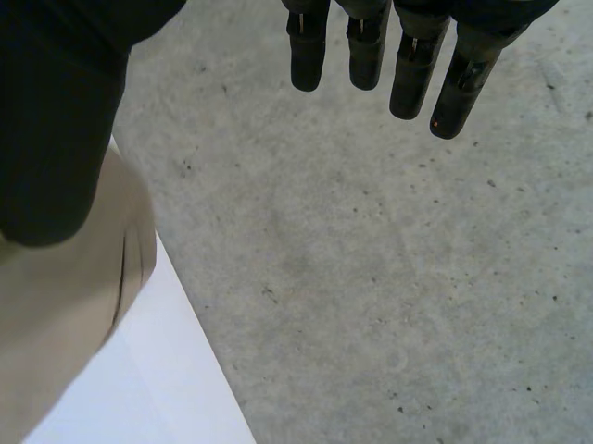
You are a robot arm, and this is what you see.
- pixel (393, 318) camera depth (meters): 0.505
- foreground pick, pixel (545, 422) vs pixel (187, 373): pixel (187, 373)
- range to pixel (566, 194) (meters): 0.487
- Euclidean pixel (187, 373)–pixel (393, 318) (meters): 0.277
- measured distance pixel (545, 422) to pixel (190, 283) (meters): 0.534
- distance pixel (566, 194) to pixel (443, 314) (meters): 0.231
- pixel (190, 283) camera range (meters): 0.512
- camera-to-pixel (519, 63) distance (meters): 0.478
